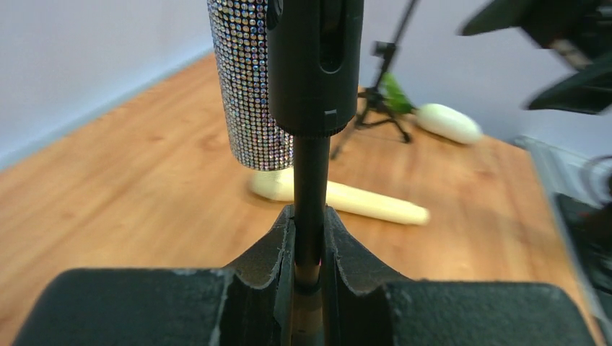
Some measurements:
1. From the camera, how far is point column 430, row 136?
about 619 millimeters
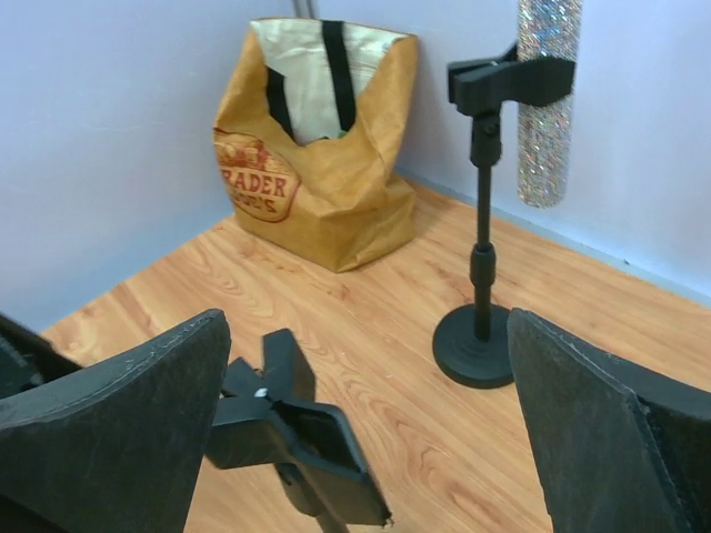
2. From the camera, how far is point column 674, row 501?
about 66 millimeters
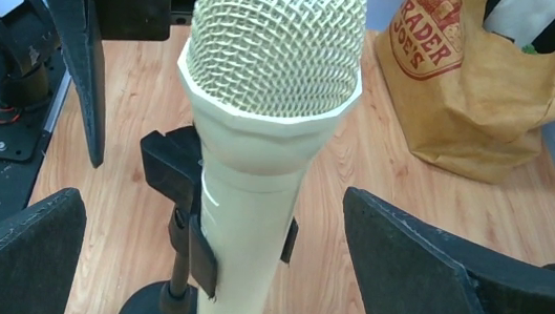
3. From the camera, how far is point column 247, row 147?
about 116 millimeters
